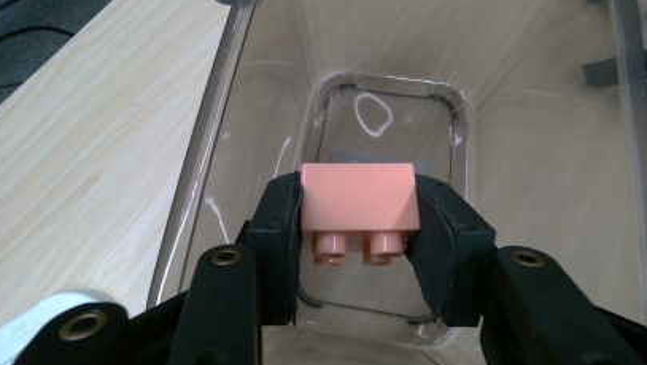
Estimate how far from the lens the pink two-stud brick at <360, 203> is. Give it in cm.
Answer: Depth: 9.6cm.
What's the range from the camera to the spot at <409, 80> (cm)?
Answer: 27.9cm, roughly.
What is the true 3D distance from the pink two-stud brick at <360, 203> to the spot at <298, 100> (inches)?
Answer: ~7.7in
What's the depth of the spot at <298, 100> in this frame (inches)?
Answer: Depth: 10.9in.
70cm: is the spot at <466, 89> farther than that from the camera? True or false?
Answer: false
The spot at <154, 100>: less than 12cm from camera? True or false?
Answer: false
